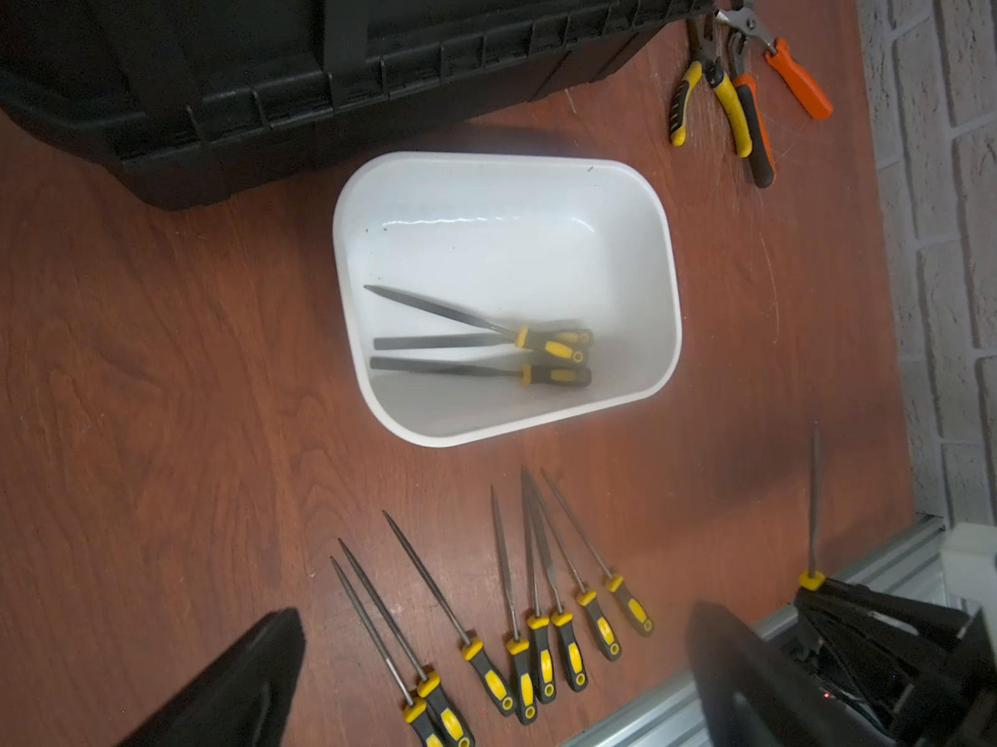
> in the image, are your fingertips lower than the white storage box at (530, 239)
Yes
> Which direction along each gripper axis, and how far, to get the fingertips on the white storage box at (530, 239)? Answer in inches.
1.0 inches right, 1.2 inches up, 11.7 inches forward
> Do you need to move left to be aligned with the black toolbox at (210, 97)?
Yes
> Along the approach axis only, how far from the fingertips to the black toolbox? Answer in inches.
About 5.2 inches
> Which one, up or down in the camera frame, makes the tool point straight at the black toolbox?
Up
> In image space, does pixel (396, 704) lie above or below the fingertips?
Below
